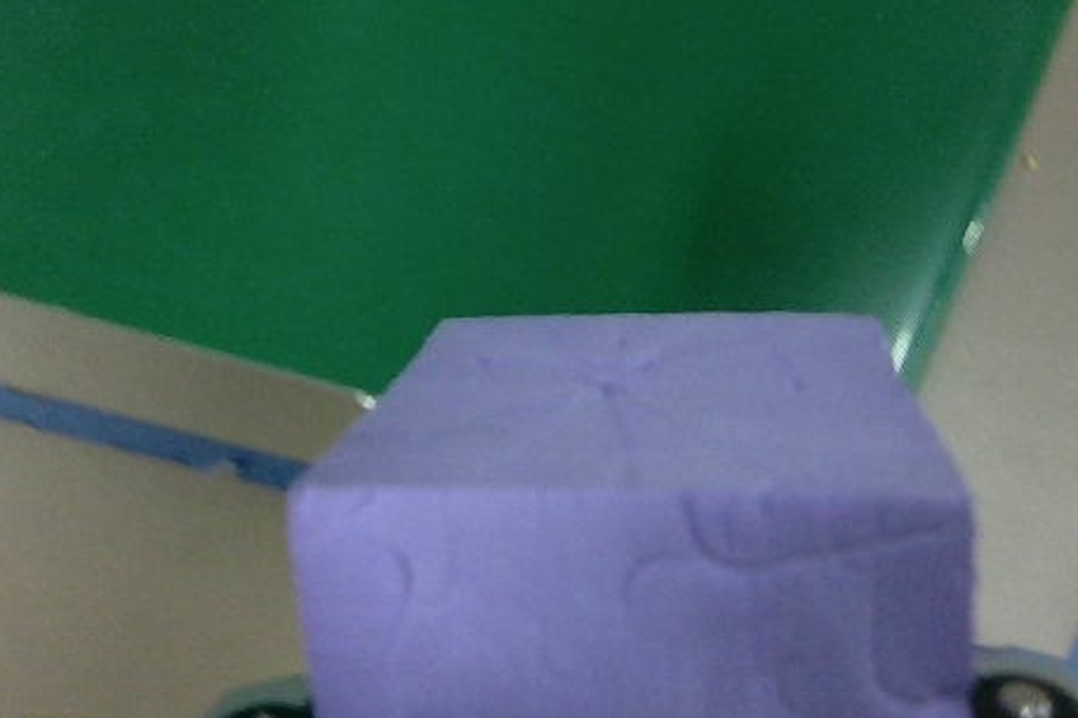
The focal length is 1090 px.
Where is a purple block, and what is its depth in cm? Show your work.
Location: (622, 542)
Opposite edges: (293, 540), (970, 540)
Span in pixels = 970 - 293 = 677 px
Physical span ~ 6.5 cm
Distance = focal length * physical span / span in pixels = 1090 * 6.5 / 677 = 10.5 cm
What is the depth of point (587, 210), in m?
0.248
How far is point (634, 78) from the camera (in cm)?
24.7
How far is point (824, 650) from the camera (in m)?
0.106
